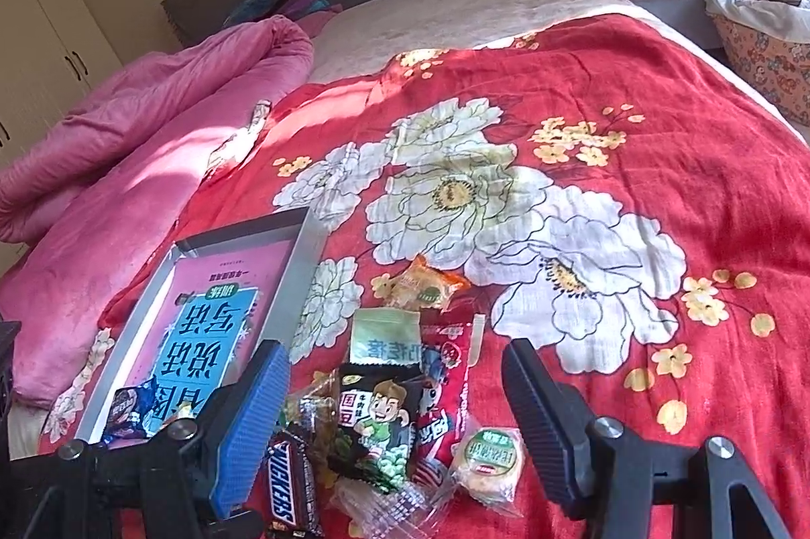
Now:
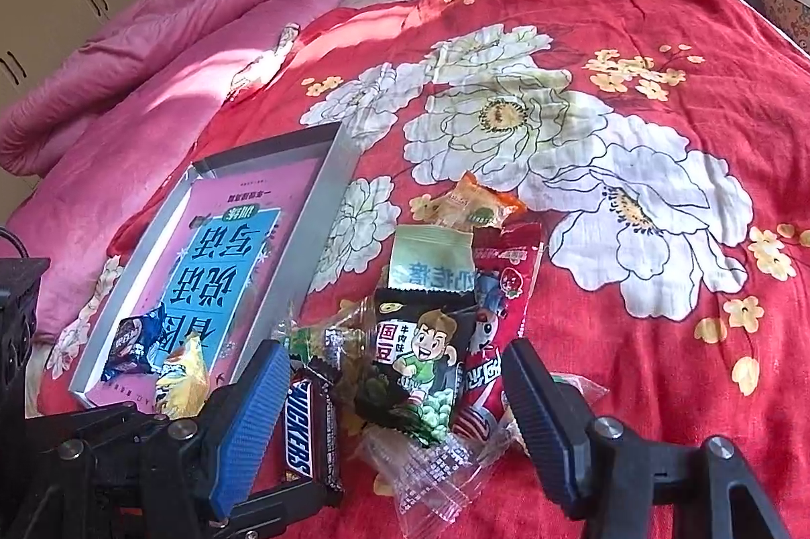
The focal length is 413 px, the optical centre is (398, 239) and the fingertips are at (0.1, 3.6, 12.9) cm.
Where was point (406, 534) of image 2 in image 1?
out of view
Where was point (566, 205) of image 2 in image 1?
[506, 278]
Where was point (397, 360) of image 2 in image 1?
[357, 423]
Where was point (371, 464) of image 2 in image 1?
[344, 510]
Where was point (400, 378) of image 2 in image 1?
[360, 438]
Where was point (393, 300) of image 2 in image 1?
[354, 372]
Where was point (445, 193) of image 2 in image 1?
[400, 273]
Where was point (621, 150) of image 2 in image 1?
[558, 222]
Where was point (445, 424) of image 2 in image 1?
[402, 474]
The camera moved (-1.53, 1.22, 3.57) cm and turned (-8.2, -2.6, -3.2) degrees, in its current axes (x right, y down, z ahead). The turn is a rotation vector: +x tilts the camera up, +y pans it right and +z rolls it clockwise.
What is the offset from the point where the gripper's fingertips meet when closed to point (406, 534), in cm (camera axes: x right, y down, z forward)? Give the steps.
Same point in image 1: out of view, so can't triangulate
Depth by eye ≈ 14.3 cm
Right of the camera ≈ 0.4 cm
Down from the camera ≈ 12.6 cm
From the fingertips = (right, down, depth) − fingertips = (0.4, 12.6, 14.3) − (0.1, 3.6, 12.9) = (0.3, 9.0, 1.4) cm
Between the fingers? no
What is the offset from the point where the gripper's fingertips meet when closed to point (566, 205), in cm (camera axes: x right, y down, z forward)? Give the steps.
Same point in image 1: (506, 278)
Lens distortion: too large to triangulate
Depth by eye ≈ 22.4 cm
Right of the camera ≈ 9.7 cm
Down from the camera ≈ -2.0 cm
From the fingertips = (right, down, depth) − fingertips = (9.7, -2.0, 22.4) − (0.1, 3.6, 12.9) = (9.6, -5.6, 9.5) cm
Between the fingers? no
